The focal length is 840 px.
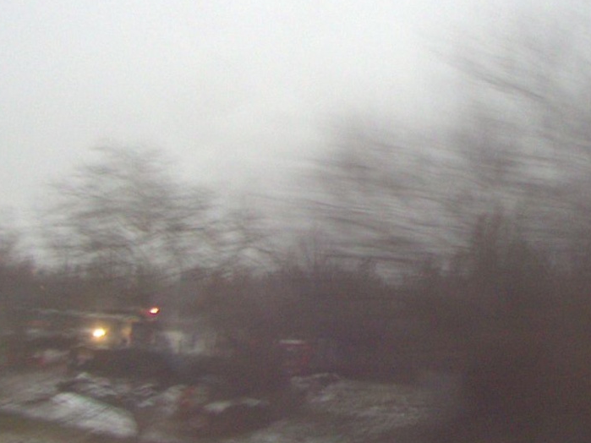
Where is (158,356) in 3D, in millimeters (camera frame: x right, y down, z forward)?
(-6296, 5952, 38363)

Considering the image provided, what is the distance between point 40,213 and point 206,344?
25440mm

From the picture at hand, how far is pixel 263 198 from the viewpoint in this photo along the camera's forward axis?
9509mm

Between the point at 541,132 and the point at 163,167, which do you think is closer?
the point at 541,132

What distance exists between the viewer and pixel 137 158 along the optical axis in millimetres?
34151

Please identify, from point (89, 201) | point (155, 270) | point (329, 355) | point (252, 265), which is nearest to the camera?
point (252, 265)

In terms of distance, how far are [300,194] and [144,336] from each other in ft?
91.8

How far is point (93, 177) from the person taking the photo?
3406 cm

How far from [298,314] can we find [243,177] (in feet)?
5.03

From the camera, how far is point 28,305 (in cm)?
3482

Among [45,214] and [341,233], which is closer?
[341,233]

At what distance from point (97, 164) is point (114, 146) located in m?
1.02

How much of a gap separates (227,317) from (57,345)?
2648 centimetres

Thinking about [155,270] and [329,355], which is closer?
[329,355]

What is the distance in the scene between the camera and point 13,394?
125 ft

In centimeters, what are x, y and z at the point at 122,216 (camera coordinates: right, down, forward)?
(-664, -14, 3274)

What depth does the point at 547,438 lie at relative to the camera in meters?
7.99

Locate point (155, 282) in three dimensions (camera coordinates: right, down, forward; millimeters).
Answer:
(-6000, 2572, 36253)

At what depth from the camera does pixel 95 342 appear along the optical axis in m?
36.2

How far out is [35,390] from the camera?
3869 centimetres

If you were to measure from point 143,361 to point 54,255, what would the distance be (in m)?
6.14

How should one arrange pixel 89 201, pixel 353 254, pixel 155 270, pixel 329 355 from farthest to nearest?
pixel 155 270
pixel 89 201
pixel 329 355
pixel 353 254

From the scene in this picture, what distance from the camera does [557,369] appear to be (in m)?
7.63
